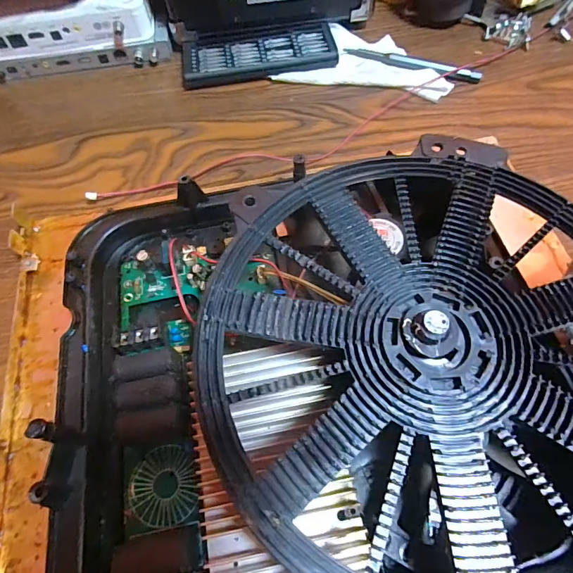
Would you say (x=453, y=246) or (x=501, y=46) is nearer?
(x=453, y=246)

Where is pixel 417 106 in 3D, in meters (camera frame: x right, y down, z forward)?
(0.124, -0.171, 0.381)

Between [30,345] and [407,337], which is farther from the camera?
[30,345]

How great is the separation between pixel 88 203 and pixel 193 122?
0.415 ft

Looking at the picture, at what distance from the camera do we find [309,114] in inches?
15.10

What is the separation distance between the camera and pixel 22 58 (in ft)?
1.30

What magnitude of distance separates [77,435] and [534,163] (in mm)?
404

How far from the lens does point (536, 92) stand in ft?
1.26

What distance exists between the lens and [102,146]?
1.250 ft

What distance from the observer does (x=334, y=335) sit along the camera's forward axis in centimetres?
20.3

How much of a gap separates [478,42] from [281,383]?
1.418 feet

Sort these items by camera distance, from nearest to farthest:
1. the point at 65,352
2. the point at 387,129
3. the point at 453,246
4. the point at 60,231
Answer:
1. the point at 453,246
2. the point at 65,352
3. the point at 60,231
4. the point at 387,129

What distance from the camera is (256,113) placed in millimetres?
391

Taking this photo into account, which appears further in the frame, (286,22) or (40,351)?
(286,22)

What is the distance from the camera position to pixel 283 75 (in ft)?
1.32

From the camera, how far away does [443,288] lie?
0.697 feet

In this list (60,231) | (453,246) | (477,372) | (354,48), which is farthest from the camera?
(354,48)

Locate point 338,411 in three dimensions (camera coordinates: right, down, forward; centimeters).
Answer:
(2.4, 5.8, 18.7)

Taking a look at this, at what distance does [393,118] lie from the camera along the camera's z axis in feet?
1.23

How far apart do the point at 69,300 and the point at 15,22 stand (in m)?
0.30

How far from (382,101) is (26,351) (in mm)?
369

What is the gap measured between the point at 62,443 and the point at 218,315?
122 mm

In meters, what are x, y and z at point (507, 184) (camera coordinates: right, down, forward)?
(0.130, -0.060, 0.236)
